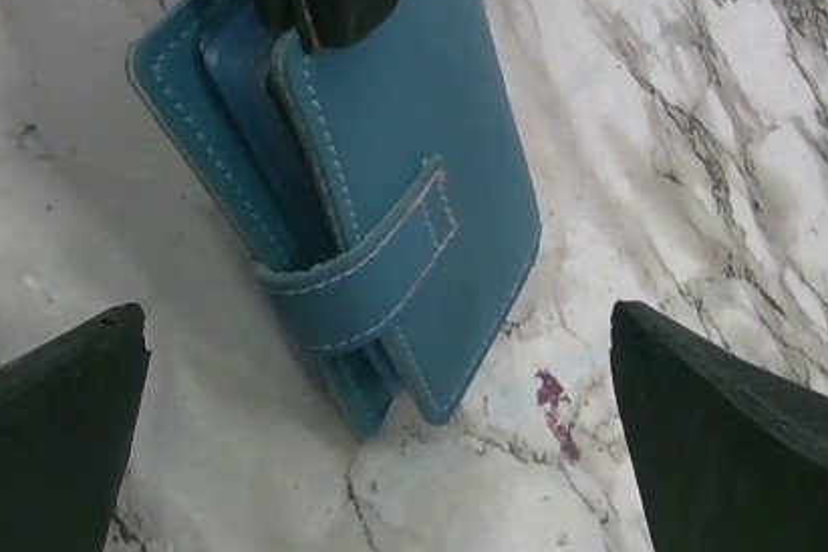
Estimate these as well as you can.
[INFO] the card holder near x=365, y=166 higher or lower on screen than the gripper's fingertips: higher
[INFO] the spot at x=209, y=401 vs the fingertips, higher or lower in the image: lower
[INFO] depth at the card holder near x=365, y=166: 129 mm
